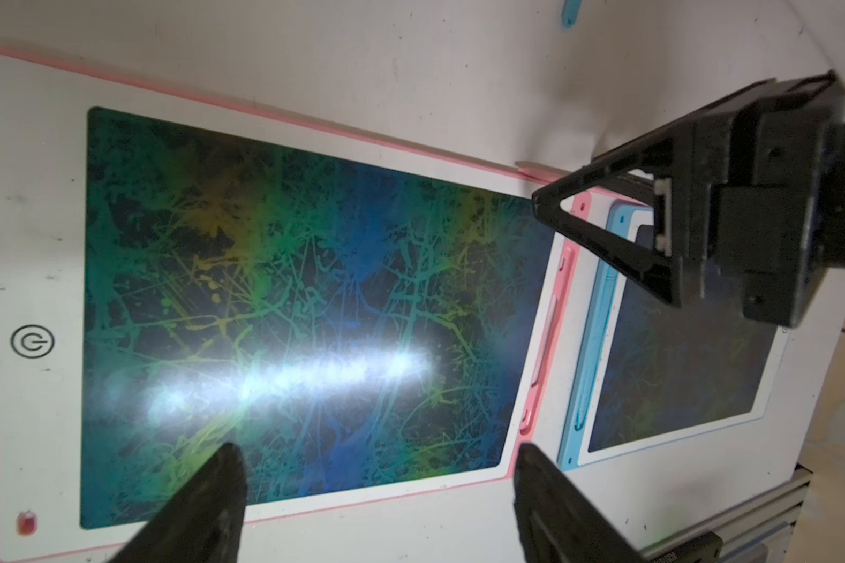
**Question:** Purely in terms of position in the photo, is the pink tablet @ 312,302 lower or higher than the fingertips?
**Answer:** Higher

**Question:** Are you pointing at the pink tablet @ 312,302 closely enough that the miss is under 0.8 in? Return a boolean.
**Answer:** False

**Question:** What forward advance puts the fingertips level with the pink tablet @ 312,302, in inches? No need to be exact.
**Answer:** About 3 in

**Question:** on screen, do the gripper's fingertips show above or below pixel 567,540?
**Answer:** Above

